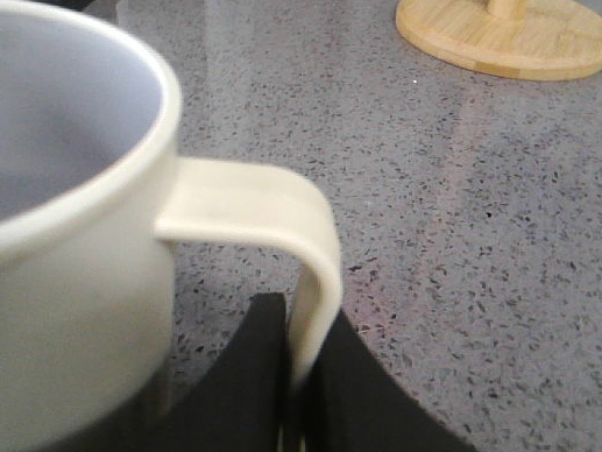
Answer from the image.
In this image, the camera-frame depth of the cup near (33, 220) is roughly 5.8 centimetres.
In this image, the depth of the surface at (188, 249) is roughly 19.5 centimetres.
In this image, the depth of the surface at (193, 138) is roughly 24.6 centimetres.
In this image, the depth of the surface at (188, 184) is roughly 8.1 centimetres.
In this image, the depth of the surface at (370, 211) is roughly 21.9 centimetres.
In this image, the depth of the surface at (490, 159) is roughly 25.3 centimetres.
